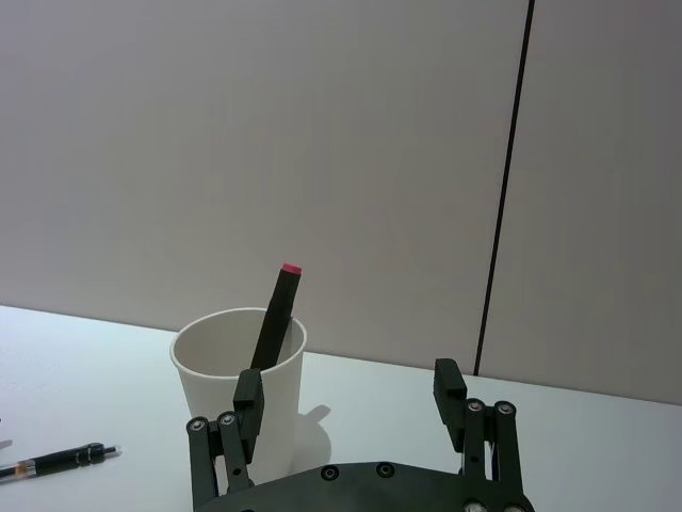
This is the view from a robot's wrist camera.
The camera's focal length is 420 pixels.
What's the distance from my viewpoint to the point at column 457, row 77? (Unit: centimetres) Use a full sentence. From the viewpoint of this photo, the point at column 457, row 77 is 34.1 centimetres away.
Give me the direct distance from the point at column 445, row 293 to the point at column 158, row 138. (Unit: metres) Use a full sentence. The Euclidean distance from the point at column 445, row 293 to the point at column 158, row 138 measures 0.328 metres.
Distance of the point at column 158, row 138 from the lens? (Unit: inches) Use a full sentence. From the lens, the point at column 158, row 138 is about 16.7 inches away.
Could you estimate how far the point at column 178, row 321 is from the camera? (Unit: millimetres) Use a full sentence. Looking through the camera, the point at column 178, row 321 is about 498 millimetres away.
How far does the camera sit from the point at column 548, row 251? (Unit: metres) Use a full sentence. Seen from the camera, the point at column 548, row 251 lies at a depth of 0.373 metres.
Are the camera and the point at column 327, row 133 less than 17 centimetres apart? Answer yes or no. No
